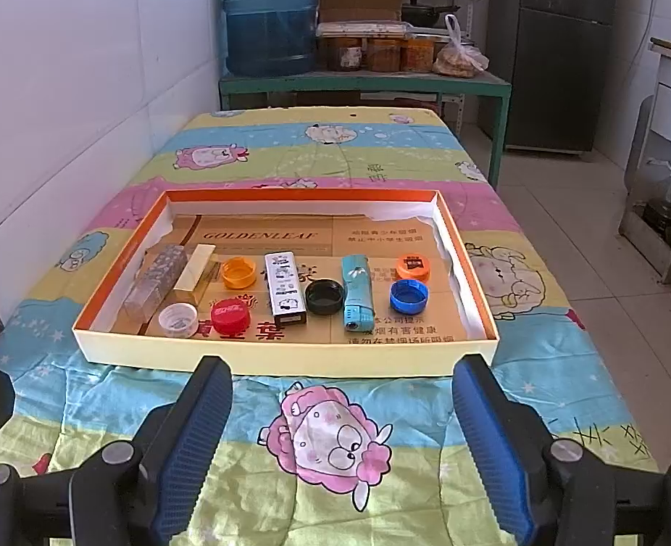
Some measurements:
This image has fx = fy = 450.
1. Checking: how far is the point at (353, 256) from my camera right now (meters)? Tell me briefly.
Relative to the camera, the point at (353, 256) sits at a depth of 0.387 meters.
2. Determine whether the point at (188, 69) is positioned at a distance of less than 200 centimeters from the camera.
Yep.
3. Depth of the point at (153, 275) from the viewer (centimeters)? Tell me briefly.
The estimated depth of the point at (153, 275) from the camera is 34.9 centimeters.
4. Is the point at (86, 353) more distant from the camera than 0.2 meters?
Yep.
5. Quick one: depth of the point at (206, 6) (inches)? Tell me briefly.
The camera is separated from the point at (206, 6) by 35.6 inches.
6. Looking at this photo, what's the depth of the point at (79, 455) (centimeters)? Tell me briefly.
In this image, the depth of the point at (79, 455) is roughly 23.1 centimeters.
